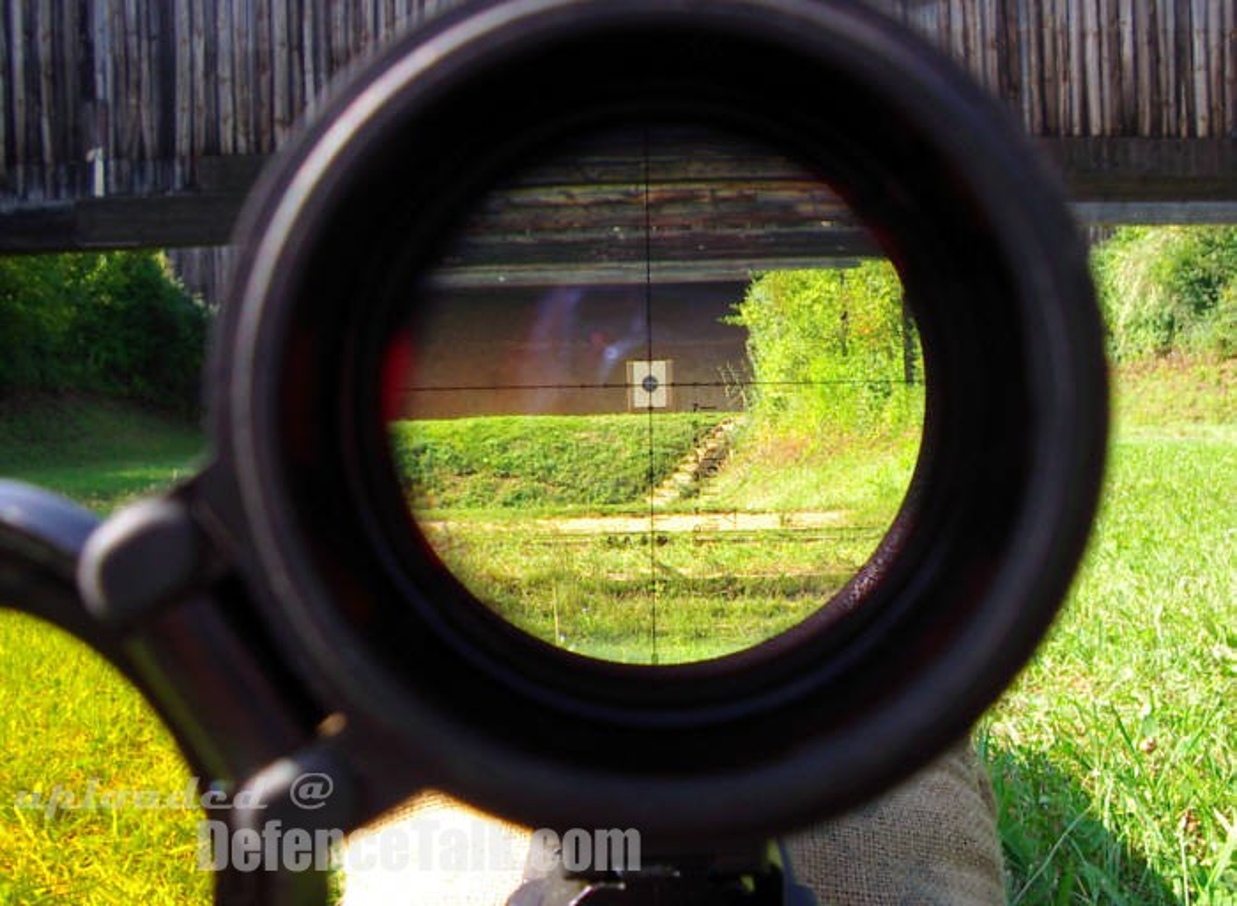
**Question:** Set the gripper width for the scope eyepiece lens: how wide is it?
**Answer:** 1.4 in.

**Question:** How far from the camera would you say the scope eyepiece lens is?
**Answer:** 5.1 in.

